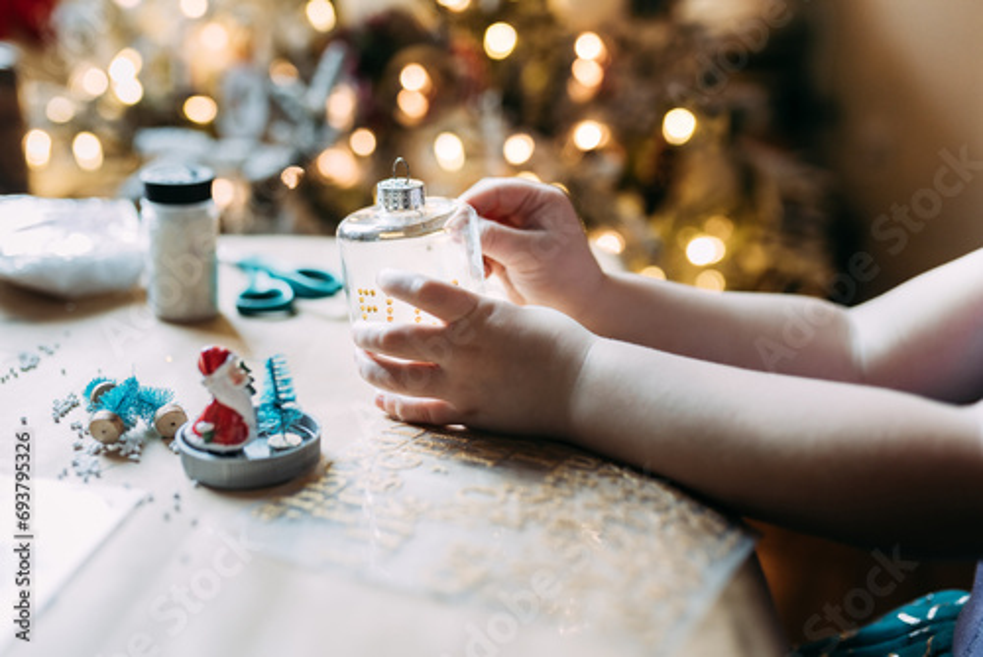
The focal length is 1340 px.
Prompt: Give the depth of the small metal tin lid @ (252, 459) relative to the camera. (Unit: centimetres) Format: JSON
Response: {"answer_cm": 61.8}

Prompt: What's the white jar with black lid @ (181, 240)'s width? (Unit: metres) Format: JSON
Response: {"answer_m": 0.040}

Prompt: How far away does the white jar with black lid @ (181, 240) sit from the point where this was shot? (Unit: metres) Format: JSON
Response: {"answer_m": 0.796}

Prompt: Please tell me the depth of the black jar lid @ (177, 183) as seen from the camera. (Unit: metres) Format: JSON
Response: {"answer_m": 0.786}

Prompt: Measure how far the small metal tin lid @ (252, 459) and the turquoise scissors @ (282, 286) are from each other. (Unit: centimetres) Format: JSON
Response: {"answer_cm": 24.7}

